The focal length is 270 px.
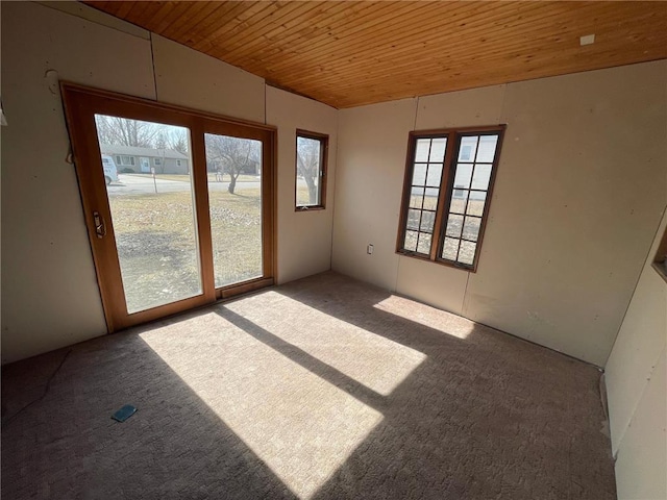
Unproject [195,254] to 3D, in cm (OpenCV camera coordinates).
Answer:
(-154, 5, 300)

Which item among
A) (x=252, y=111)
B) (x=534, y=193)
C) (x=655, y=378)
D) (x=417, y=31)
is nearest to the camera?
(x=655, y=378)

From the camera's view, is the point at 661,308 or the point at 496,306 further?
the point at 496,306

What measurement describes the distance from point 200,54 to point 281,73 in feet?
2.61

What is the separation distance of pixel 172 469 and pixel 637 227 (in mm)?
3688

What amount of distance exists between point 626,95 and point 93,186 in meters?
4.37

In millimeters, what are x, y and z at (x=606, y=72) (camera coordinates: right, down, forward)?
(2218, -1446, 2199)

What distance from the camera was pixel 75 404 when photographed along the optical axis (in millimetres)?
1786

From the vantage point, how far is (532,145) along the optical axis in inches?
102

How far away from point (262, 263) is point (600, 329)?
3705mm

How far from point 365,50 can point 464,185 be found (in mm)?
1751

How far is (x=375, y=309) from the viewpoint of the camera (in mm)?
3320

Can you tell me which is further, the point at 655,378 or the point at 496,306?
the point at 496,306

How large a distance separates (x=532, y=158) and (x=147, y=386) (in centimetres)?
381

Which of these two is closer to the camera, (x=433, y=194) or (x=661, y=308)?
(x=661, y=308)

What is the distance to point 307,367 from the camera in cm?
226

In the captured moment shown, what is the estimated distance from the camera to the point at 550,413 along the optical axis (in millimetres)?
1946

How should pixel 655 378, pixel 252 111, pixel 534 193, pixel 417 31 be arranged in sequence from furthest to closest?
1. pixel 252 111
2. pixel 534 193
3. pixel 417 31
4. pixel 655 378

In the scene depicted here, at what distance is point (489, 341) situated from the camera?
2.80m

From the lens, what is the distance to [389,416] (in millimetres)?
1840

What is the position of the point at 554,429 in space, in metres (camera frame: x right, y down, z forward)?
(1.48, 1.20, 1.81)

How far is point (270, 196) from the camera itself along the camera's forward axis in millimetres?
3564

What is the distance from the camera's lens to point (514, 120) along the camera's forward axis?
2.65m
